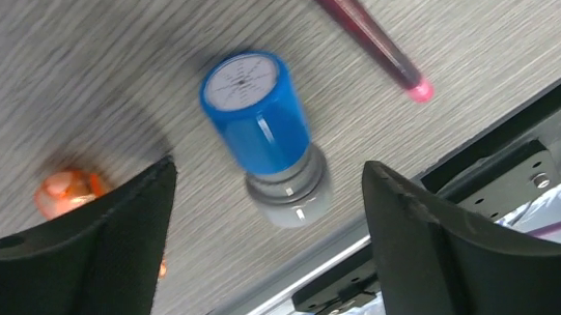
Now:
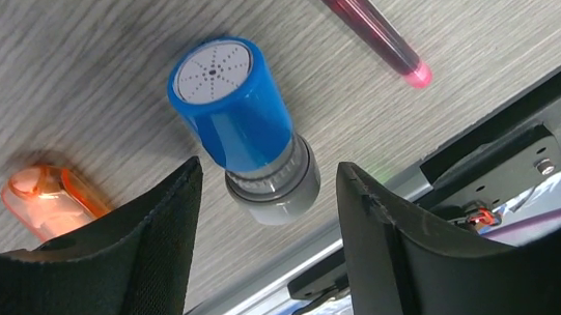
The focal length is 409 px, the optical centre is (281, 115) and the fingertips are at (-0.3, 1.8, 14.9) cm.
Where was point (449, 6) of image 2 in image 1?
[448, 27]
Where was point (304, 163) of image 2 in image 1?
[319, 169]
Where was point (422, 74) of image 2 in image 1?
[424, 89]
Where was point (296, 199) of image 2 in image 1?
[311, 203]
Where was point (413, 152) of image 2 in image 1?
[414, 165]
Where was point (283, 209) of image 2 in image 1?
[298, 213]
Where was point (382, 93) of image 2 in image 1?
[386, 107]
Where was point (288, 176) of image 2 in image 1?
[305, 181]
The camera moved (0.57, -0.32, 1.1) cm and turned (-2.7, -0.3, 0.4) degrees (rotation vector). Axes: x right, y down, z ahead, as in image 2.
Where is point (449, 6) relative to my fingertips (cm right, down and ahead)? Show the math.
Match in image 1: (448, 27)
Lens distortion: small
With the camera's turn undone = (448, 27) rotated by (2.7, 0.3, -0.4) degrees = (452, 5)
Shift in x = 452 - 449 = 3 px, too small to triangulate
Depth ~ 13.7 cm
Right of the camera = (x - centre x) * depth / focal length = (449 - 281) * 13.7 / 409 = 5.6 cm
Down from the camera = (y - centre y) * depth / focal length = (6 - 115) * 13.7 / 409 = -3.7 cm
From the fingertips = (right, down, depth) - fingertips = (5.6, -3.7, 13.7) - (-0.3, 1.8, 14.9) = (5.9, -5.5, -1.2) cm
If I closed now, would that point be between the fingertips? no
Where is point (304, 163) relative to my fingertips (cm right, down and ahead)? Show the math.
Match in image 1: (319, 169)
Lens distortion: small, but the shift is too small to rely on once the turn is undone
Depth ~ 13.6 cm
Right of the camera = (x - centre x) * depth / focal length = (304 - 281) * 13.6 / 409 = 0.8 cm
Down from the camera = (y - centre y) * depth / focal length = (163 - 115) * 13.6 / 409 = 1.6 cm
From the fingertips = (right, down, depth) - fingertips = (0.8, 1.6, 13.6) - (-0.3, 1.8, 14.9) = (1.1, -0.2, -1.3) cm
If I closed now, would that point be between the fingertips? maybe
